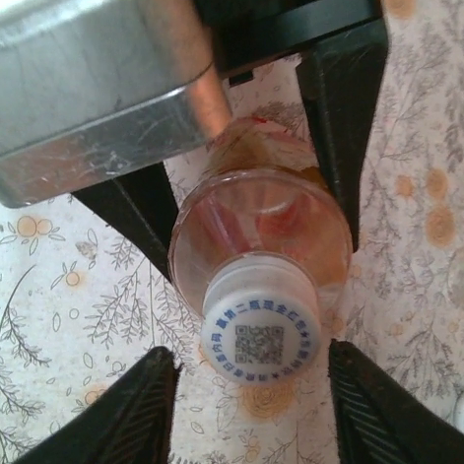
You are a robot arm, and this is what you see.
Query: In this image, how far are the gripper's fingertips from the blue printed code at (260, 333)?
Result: approx. 1.1 cm
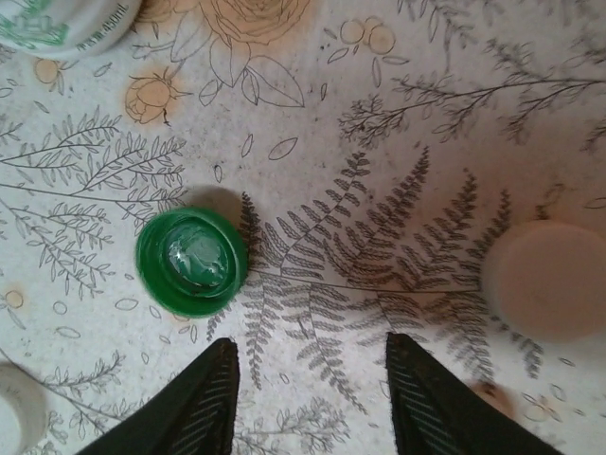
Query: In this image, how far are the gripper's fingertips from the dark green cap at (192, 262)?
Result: approx. 6.8 cm
